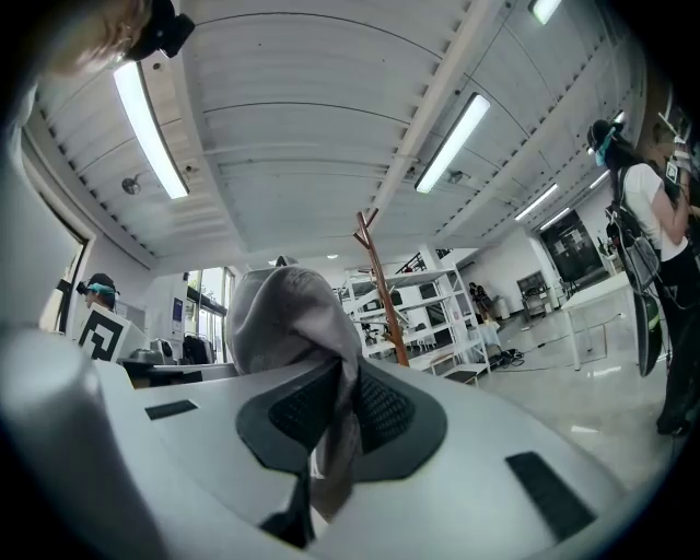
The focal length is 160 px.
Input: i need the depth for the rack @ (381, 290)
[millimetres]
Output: Roughly 622 millimetres.
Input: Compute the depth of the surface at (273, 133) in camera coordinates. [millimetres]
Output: Roughly 1155 millimetres.
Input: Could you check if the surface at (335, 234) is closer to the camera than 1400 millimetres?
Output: No.
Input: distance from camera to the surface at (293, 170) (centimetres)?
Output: Roughly 157.4 centimetres.
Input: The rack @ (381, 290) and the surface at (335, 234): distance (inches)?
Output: Roughly 96.0 inches.
